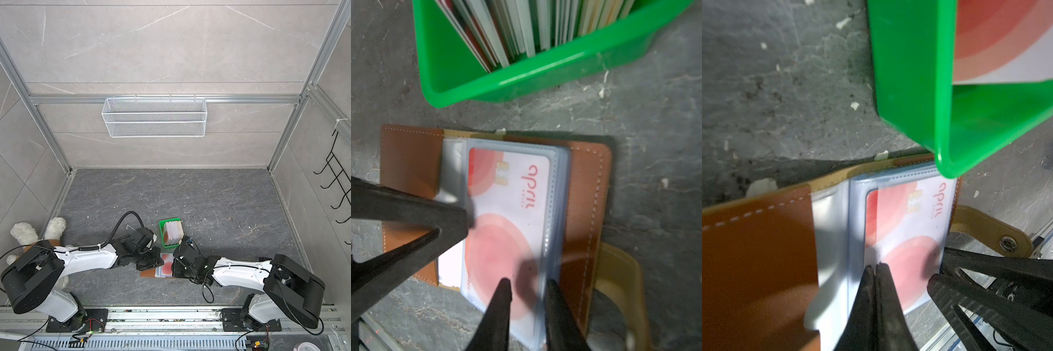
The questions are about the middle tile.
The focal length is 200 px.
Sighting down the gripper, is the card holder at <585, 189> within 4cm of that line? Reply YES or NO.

NO

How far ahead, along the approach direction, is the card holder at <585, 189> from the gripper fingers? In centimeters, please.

Roughly 1.5cm.

